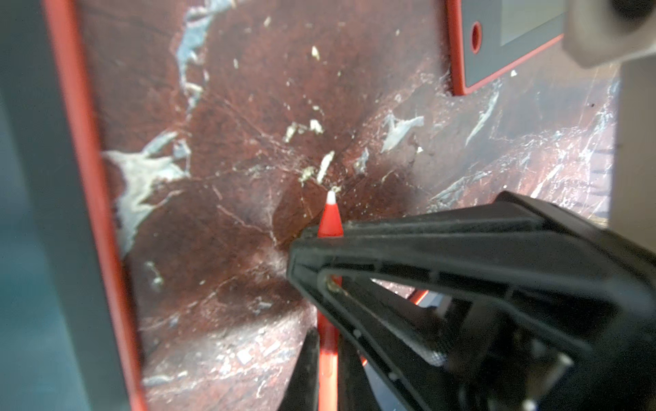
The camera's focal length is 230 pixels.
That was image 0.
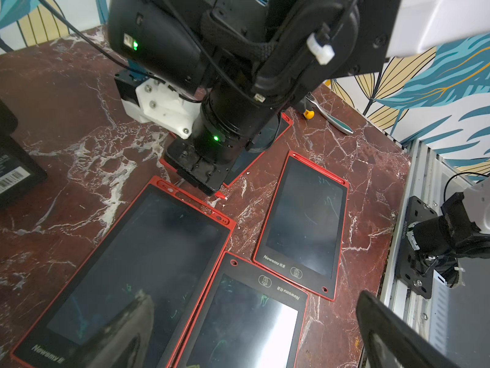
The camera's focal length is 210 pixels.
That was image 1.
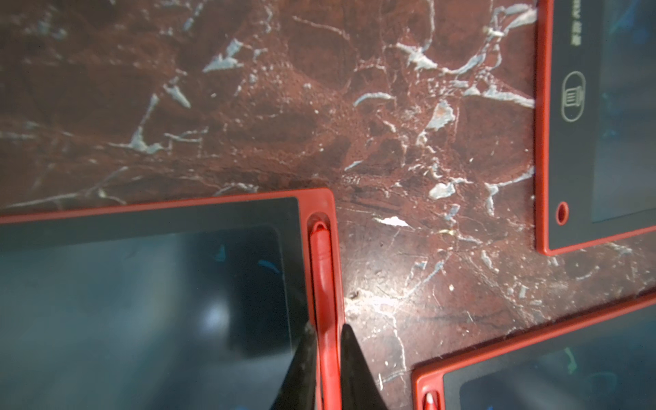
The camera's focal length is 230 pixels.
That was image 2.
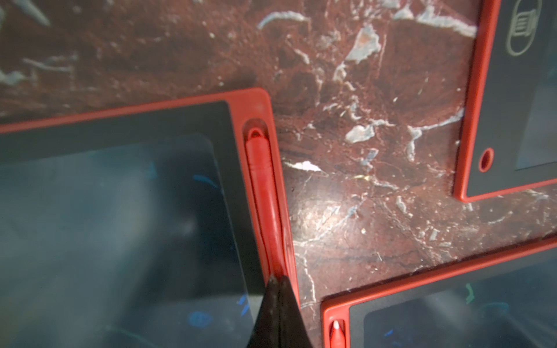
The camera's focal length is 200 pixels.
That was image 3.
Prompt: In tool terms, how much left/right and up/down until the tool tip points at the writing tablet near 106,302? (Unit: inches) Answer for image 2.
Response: left by 3.4 and up by 0.6

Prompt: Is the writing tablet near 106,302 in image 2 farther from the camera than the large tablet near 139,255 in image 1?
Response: nope

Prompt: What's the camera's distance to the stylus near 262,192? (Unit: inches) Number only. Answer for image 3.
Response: 3.2

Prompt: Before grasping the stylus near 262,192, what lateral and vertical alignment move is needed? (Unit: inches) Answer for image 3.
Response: left by 0.3 and up by 1.7

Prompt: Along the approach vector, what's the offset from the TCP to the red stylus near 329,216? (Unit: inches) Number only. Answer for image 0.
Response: 0.3

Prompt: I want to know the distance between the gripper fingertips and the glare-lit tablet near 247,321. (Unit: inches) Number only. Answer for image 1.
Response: 8.5

